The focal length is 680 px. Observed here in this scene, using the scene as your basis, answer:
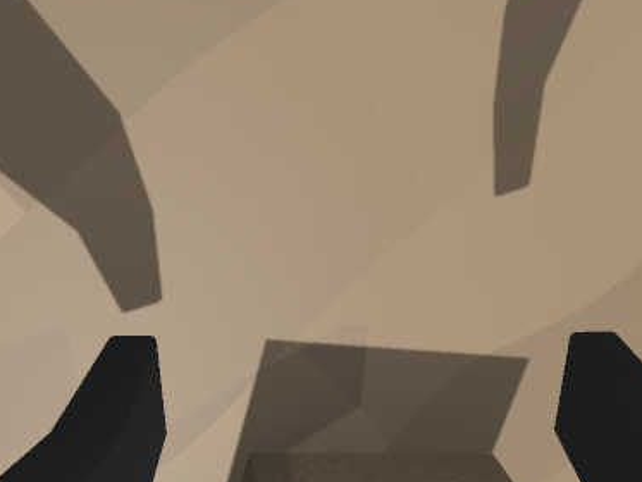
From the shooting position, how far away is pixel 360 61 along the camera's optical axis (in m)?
0.134

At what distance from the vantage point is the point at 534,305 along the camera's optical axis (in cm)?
17.7

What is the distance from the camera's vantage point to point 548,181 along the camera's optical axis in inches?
6.32

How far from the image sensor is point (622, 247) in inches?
6.94

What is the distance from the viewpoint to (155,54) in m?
0.123

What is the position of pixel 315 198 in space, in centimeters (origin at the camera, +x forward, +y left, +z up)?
(14.5, 0.1, 0.9)

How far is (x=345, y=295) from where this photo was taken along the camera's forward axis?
158mm

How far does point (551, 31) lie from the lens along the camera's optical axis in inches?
5.64

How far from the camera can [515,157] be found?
15.5cm

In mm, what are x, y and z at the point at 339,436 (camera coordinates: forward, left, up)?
(178, -5, -51)

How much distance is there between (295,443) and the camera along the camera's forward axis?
175mm
